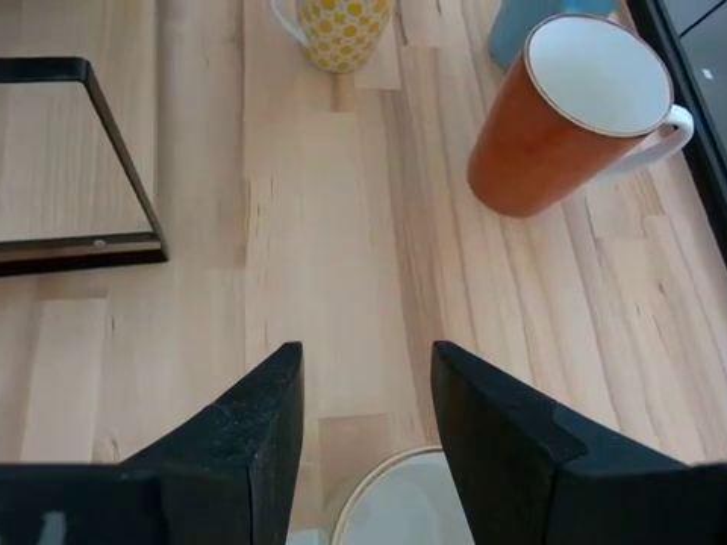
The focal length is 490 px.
Between the pale dotted mug at column 338, row 31 and the reddish-brown mug at column 558, row 112, which is nearer the lens? reddish-brown mug
Depth estimate for pixel column 370, row 129, please. Report lengths in millimeters. A rough figure will do. Number only. 407
I need to know if pixel column 623, row 68 is closer than 200 mm to the camera. (yes/no) no
Checking: how far is pixel column 539, row 350 from my camera right now, in millimeters? A rough figure will do. Number only. 363
how far away is pixel column 564, row 398 from the camera in this shot
Report lengths in millimeters. A rough figure will do. Number only. 353
